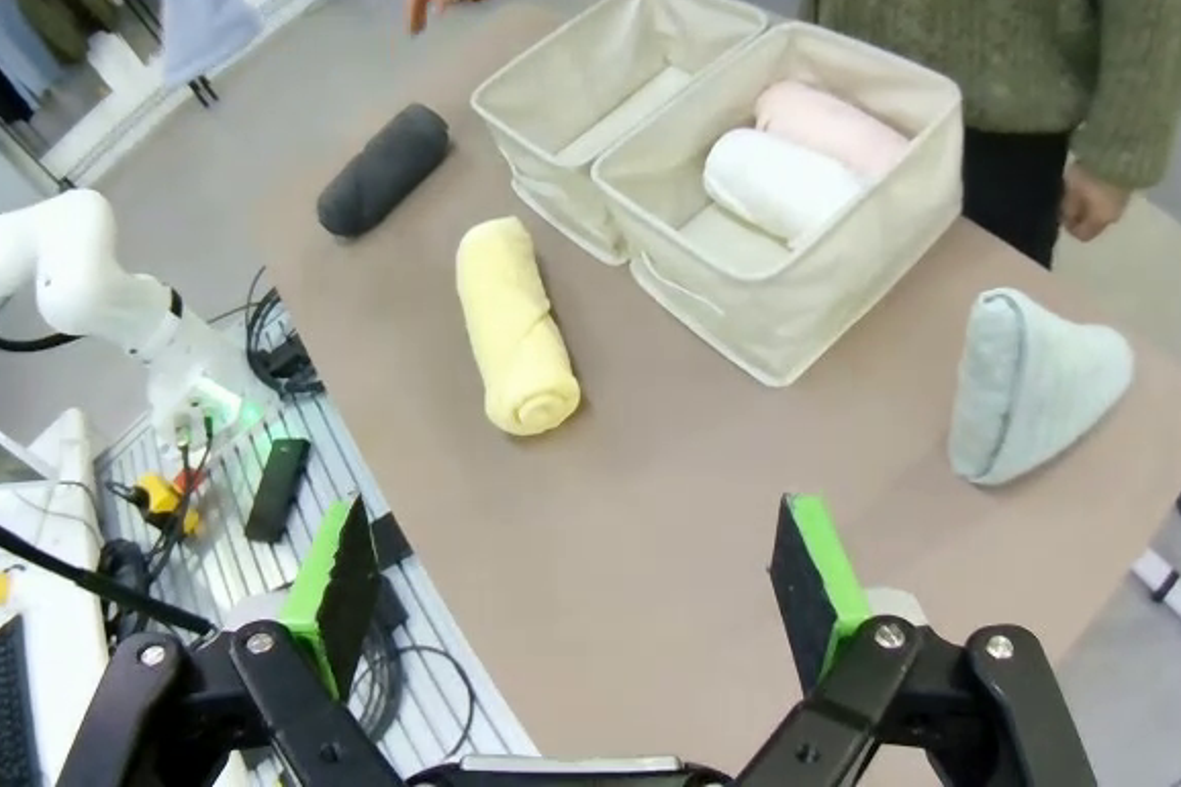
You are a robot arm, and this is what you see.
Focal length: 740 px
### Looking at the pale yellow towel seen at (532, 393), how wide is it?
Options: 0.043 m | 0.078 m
0.078 m

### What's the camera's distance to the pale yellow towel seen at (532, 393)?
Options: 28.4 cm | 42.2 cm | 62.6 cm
62.6 cm

